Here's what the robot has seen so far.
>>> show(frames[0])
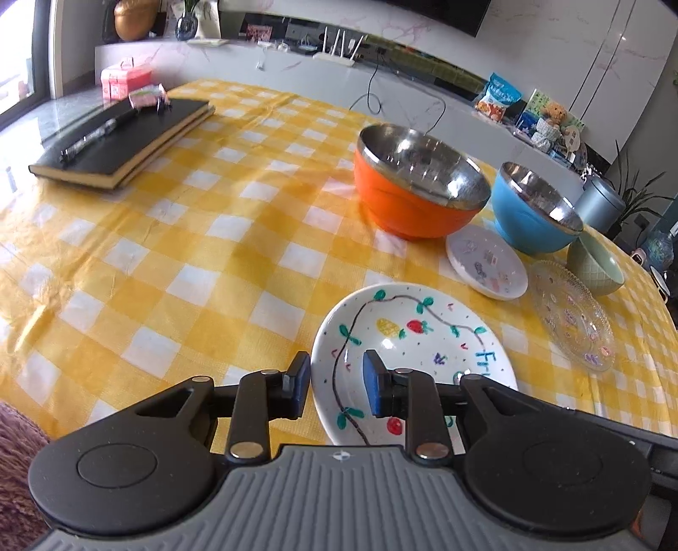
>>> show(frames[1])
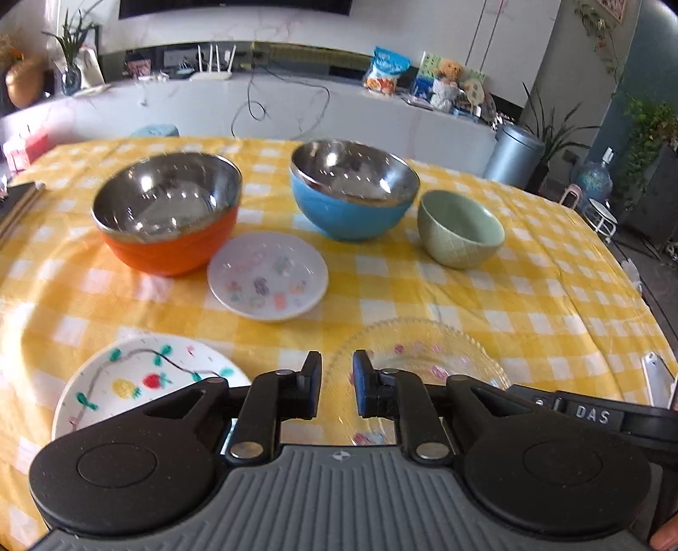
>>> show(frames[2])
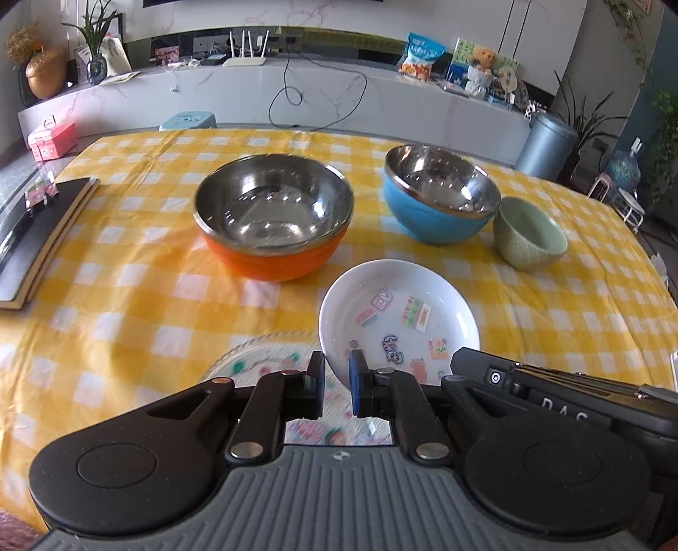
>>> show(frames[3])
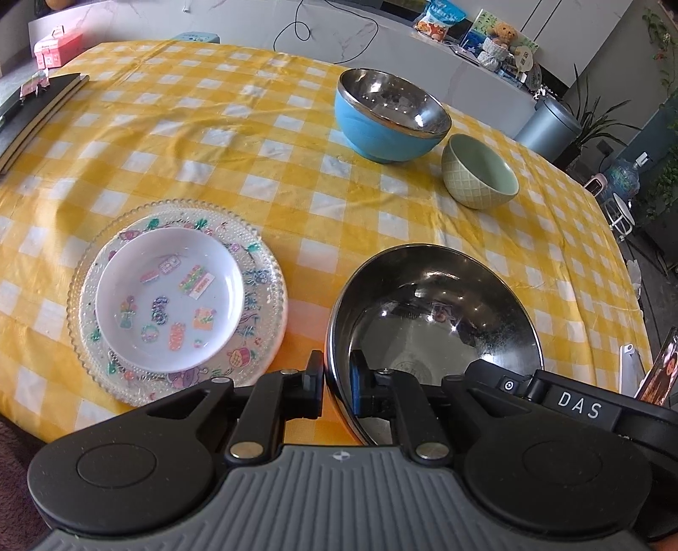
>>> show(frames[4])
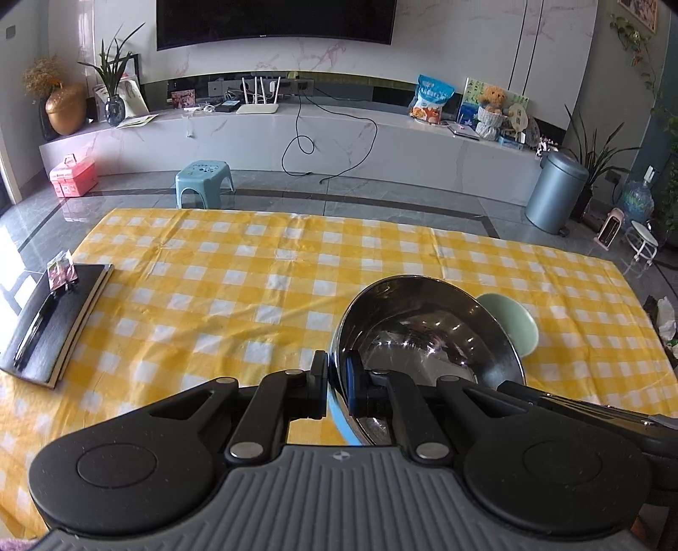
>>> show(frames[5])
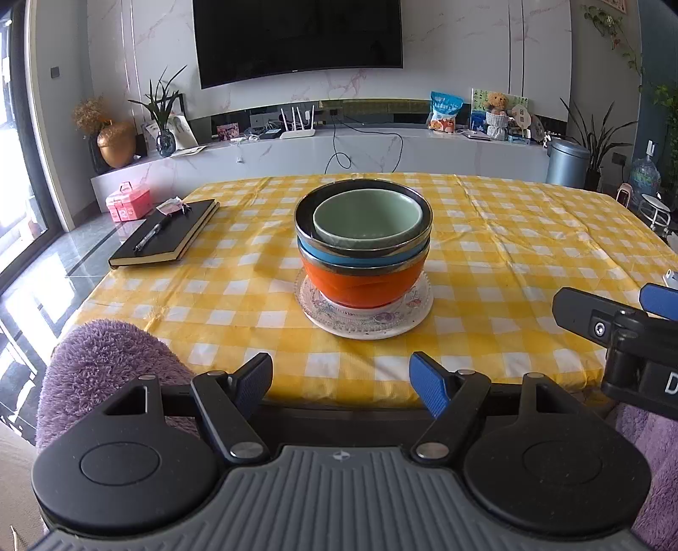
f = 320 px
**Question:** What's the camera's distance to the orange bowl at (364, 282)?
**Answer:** 26.1 cm

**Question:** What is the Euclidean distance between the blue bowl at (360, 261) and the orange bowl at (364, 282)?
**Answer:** 2.1 cm

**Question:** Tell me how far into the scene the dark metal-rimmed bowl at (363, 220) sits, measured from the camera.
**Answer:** 30.5 cm

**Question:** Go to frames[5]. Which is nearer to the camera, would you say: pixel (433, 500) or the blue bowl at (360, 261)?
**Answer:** pixel (433, 500)

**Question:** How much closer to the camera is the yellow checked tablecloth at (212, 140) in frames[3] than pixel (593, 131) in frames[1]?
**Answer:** 127.4 cm

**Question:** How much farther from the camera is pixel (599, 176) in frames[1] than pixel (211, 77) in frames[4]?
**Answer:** 25.6 cm

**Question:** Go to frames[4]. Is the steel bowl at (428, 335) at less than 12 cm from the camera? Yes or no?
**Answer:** no

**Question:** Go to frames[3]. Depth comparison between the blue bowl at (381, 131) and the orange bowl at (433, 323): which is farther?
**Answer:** the blue bowl

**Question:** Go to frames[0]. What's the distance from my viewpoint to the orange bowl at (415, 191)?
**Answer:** 21.5 cm

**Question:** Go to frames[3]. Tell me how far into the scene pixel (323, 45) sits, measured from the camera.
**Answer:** 114.4 cm

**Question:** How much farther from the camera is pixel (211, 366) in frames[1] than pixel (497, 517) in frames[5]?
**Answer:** 14.2 cm

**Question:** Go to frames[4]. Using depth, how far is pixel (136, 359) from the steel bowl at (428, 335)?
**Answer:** 32.0 cm

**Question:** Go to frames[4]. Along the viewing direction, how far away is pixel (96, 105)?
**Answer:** 129.1 cm

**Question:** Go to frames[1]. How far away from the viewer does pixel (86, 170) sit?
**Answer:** 33.0 cm

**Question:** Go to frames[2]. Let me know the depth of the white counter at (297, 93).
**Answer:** 124.4 cm

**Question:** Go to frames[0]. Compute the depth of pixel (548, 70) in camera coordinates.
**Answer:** 112.1 cm

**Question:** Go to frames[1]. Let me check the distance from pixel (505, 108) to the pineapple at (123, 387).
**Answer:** 209.2 cm

